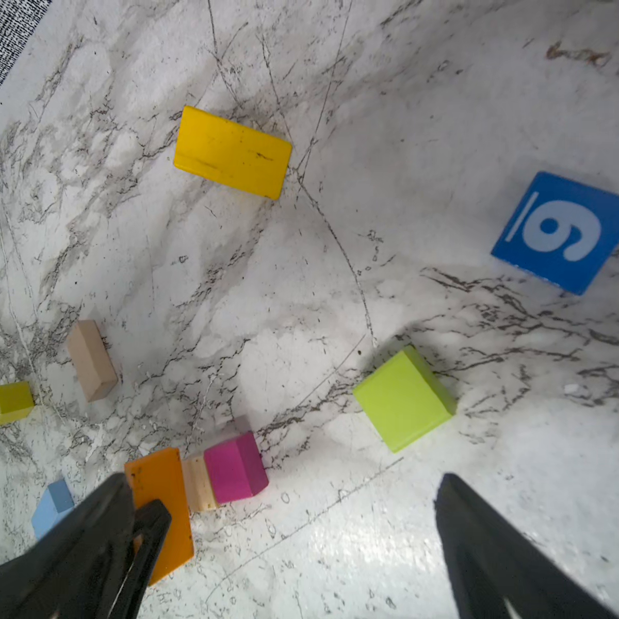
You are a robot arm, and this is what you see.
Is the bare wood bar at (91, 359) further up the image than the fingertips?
yes
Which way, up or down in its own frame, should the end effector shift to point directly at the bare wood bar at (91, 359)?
down
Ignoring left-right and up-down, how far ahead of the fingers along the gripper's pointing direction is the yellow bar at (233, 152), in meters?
0.133 m
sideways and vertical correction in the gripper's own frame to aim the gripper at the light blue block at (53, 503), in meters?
0.214 m to the left and 0.219 m down
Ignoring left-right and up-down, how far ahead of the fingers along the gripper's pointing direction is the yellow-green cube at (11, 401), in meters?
0.222 m
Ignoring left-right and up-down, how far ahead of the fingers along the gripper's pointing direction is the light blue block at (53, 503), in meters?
0.149 m
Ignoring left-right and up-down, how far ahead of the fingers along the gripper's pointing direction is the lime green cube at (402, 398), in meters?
0.048 m
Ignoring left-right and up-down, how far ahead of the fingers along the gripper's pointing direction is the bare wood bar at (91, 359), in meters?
0.170 m
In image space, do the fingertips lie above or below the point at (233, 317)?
below
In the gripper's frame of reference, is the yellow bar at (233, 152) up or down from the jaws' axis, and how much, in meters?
0.069 m up
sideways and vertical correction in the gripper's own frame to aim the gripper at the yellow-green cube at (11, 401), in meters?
0.285 m to the left and 0.168 m down
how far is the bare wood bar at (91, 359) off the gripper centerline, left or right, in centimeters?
15.4 cm to the left
